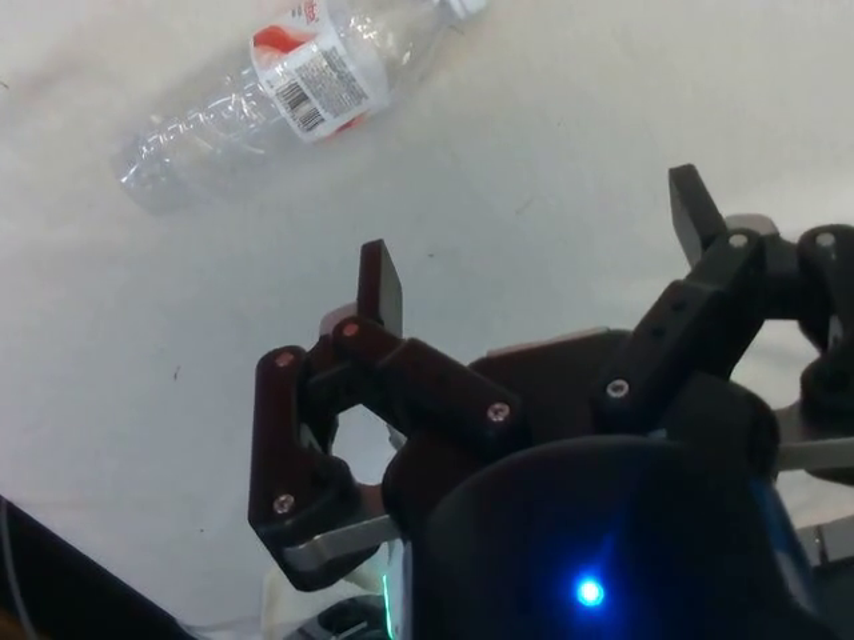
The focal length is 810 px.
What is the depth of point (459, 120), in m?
0.506
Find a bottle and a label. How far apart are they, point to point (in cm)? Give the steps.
Bottle: at (334, 60), depth ≈ 41.4 cm
Label: at (307, 72), depth ≈ 41.8 cm
Gap across the image ≈ 1.5 cm
Depth gap = 41.8 - 41.4 = 0.4 cm
Distance = √(gap across the image² + depth gap²) = √(1.5² + 0.4²) = 1.6 cm
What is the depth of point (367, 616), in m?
0.813
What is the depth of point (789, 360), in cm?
66.4
